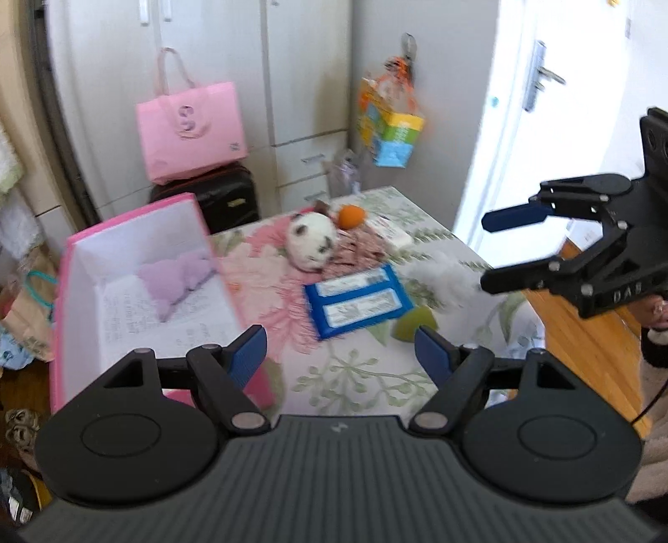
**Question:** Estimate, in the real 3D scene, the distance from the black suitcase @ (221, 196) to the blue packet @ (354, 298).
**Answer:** 657 mm

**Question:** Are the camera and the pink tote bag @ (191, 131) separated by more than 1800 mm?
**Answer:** no

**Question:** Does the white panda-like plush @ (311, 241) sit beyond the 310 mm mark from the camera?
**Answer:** yes

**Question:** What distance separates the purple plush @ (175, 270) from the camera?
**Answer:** 392 mm

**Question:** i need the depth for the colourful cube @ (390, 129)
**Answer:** 842 mm

